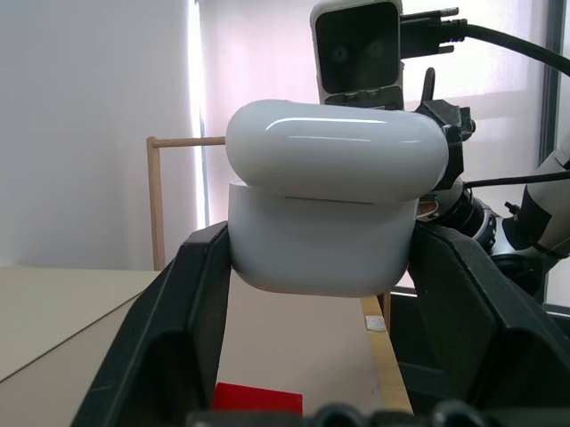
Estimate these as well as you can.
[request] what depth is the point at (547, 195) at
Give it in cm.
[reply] about 28.3 cm
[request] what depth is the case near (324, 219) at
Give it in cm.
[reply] about 8.9 cm
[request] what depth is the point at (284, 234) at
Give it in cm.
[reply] about 9.1 cm
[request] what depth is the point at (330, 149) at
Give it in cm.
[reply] about 7.5 cm
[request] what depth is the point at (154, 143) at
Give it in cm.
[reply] about 110.5 cm
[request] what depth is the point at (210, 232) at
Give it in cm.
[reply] about 9.4 cm
